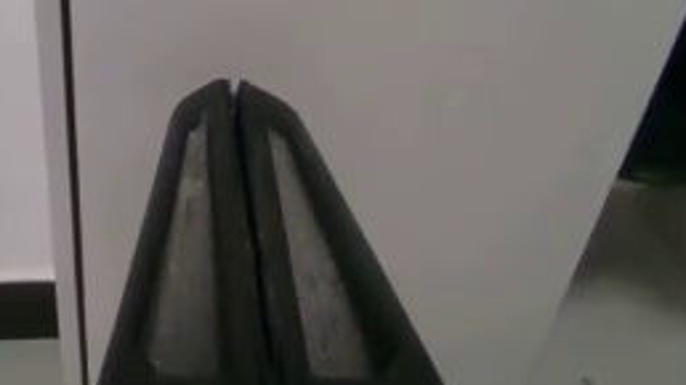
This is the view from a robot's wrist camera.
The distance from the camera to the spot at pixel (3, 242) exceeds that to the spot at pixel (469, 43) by 329 mm.
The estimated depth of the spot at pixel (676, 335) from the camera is 667 mm.
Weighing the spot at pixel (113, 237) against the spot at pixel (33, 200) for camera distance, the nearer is the spot at pixel (113, 237).
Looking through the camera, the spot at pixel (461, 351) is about 434 mm away.
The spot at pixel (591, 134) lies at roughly 360 mm from the camera.
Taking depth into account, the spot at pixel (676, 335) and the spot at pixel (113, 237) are 471 mm apart.
